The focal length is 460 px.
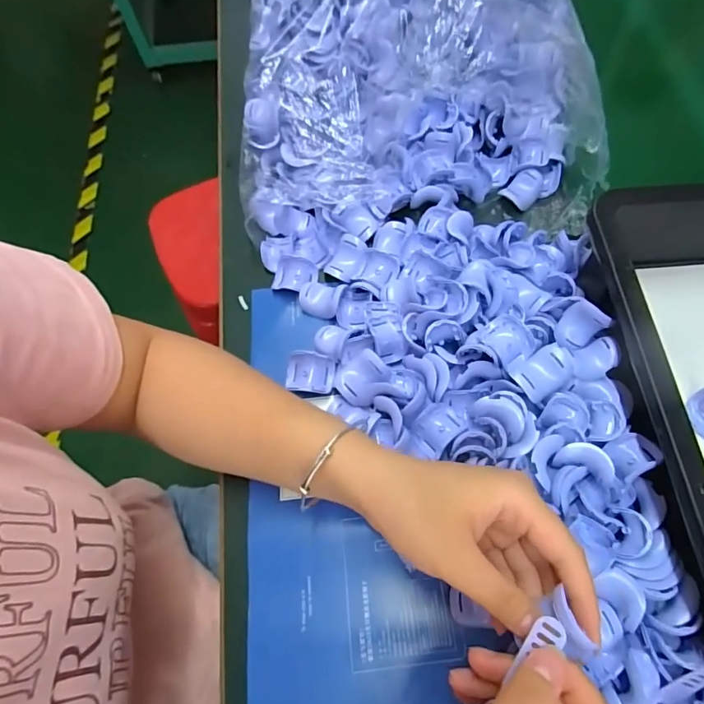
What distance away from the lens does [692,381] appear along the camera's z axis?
1.109 ft

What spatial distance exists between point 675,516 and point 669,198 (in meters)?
0.221

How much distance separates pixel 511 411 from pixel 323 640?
19.2 cm

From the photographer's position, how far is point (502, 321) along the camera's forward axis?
1.077 feet

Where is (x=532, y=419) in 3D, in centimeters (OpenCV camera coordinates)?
(12.4, 4.7, 29.8)

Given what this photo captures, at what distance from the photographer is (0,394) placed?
232 millimetres

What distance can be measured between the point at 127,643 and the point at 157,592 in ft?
0.389

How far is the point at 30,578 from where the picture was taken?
0.201m

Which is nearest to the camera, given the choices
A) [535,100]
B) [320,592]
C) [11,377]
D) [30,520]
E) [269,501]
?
[30,520]

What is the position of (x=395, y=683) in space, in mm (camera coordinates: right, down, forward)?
(27, 204, 264)

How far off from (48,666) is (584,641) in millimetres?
231

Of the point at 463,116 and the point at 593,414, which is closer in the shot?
the point at 593,414

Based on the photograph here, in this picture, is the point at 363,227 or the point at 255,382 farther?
the point at 363,227

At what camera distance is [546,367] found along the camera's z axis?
30.7 cm

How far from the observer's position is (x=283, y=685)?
0.270m

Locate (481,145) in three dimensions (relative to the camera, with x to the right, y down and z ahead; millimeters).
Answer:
(132, -203, 465)

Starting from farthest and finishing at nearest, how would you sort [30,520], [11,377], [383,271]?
[383,271]
[11,377]
[30,520]

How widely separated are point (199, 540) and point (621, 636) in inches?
13.79

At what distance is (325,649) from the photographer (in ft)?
0.912

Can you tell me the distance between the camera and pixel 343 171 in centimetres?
42.8

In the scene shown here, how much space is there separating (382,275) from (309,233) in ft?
0.293

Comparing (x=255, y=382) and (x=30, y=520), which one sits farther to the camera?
(x=255, y=382)

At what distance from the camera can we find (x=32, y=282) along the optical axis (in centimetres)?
27.4
